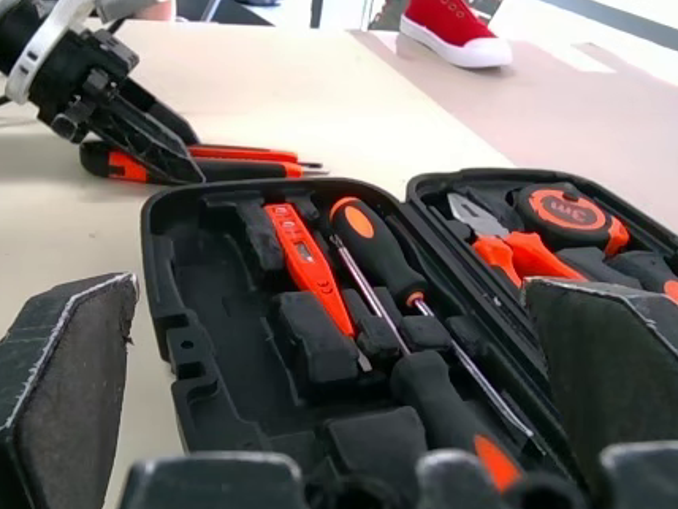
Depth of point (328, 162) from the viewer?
446 mm

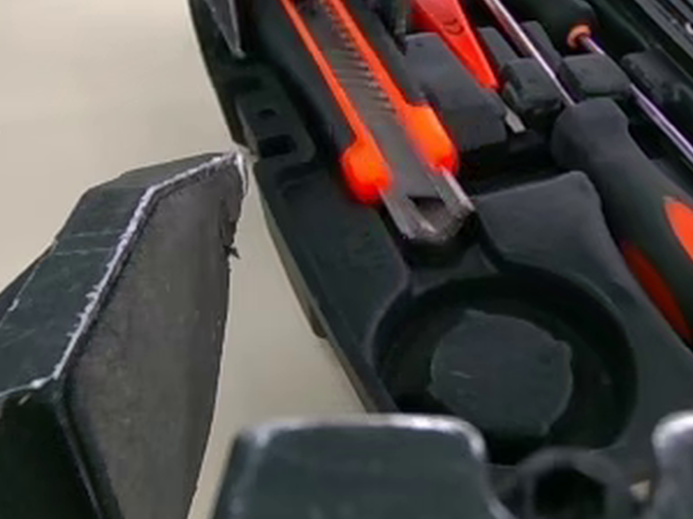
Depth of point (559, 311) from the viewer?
217 mm

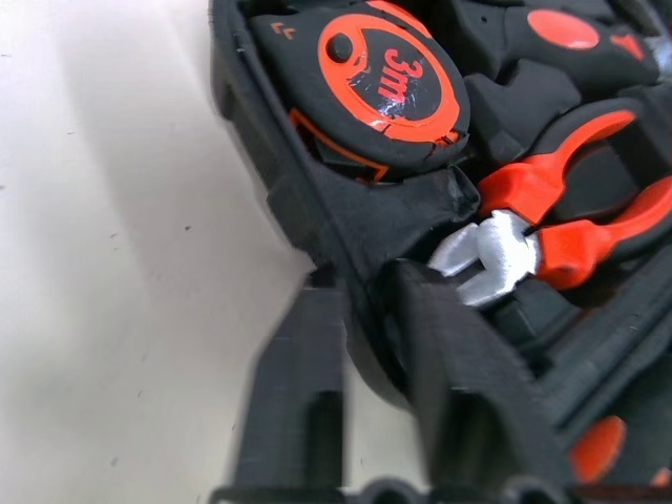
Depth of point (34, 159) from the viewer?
108 mm

